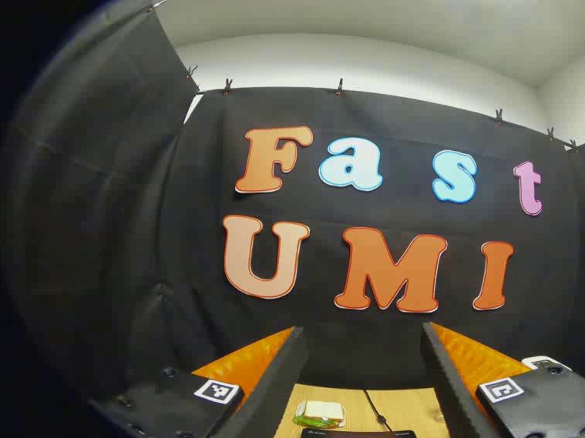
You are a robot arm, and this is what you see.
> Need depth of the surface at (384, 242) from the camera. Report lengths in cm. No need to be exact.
around 74 cm
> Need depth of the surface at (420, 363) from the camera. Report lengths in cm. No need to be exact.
around 66 cm
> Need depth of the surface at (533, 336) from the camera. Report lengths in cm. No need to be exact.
around 55 cm
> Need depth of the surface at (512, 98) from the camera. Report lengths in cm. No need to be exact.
around 132 cm
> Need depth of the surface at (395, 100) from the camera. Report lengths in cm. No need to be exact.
around 90 cm
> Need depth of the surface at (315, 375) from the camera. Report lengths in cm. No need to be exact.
around 74 cm
